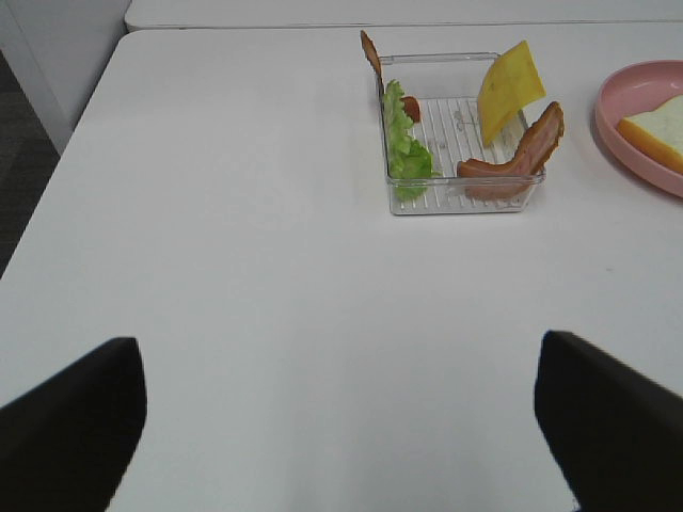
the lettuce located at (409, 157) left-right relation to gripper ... right
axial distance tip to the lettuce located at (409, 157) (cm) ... 36.8
